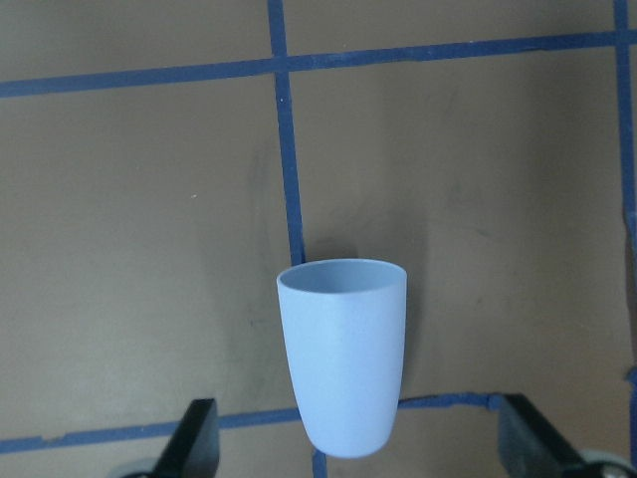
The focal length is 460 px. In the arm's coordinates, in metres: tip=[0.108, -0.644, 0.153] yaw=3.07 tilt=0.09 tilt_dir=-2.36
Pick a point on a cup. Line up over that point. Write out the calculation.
Cup: at (341, 306)
Where the gripper would land: (334, 342)
Error right in the picture ≈ 0.004 m
Error up in the picture ≈ 0.020 m
Picture right, in the arm's axes = (cos(yaw), sin(yaw)) = (cos(3.07), sin(3.07)) = (-0.997, 0.072)
Picture up, in the arm's axes = (-sin(yaw), cos(yaw)) = (-0.072, -0.997)
Move = error right × picture right + error up × picture up = 0.004 × (-0.997, 0.072) + 0.020 × (-0.072, -0.997) = (-0.005, -0.020) m
Target = tip + move = (0.108, -0.644) + (-0.005, -0.020) = (0.103, -0.664) m
Distance to move = √((-0.005)² + (-0.020)²) = 0.021 m
Lined up already (within 0.02 m)? 0.021 ≥ 0.02, so no
